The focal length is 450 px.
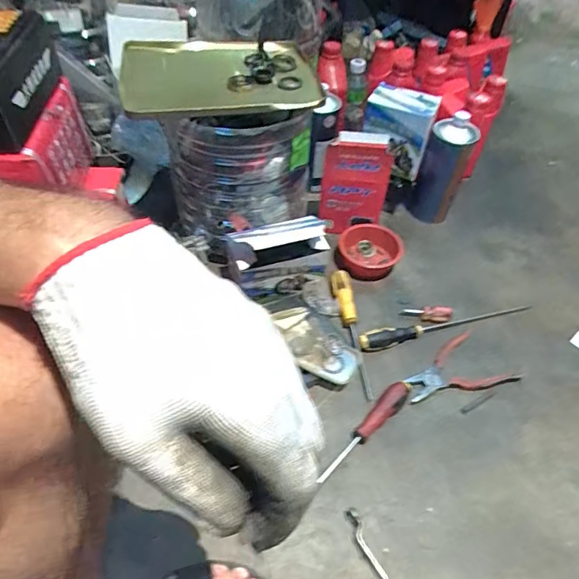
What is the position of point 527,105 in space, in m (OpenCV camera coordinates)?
(0.723, -0.560, 1.359)

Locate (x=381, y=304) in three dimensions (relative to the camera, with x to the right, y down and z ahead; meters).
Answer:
(0.168, 0.027, 0.814)

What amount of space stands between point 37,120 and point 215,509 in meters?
0.544

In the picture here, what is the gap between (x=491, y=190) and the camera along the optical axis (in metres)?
1.059

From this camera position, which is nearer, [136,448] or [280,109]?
[136,448]

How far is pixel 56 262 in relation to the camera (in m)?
0.158

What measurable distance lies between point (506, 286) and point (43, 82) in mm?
826

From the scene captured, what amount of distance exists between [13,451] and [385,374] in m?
0.596

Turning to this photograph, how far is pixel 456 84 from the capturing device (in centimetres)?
98.2

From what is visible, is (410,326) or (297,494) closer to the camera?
(297,494)

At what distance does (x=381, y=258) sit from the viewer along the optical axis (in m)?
0.903

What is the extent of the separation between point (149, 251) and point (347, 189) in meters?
0.706

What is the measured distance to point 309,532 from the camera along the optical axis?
1.858 ft

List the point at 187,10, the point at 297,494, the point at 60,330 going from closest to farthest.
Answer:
1. the point at 60,330
2. the point at 297,494
3. the point at 187,10

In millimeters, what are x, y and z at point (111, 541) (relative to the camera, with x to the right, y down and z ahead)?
(-219, 311, 548)

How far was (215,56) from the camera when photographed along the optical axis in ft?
2.594

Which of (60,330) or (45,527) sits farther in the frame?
(45,527)

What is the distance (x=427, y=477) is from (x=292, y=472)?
52.0 cm

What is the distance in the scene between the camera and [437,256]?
2.985 feet

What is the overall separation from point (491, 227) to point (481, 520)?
2.007ft

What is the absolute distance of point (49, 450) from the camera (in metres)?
0.202

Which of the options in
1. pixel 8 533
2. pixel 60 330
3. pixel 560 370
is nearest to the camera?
pixel 60 330

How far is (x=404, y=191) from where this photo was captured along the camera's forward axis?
0.971 metres
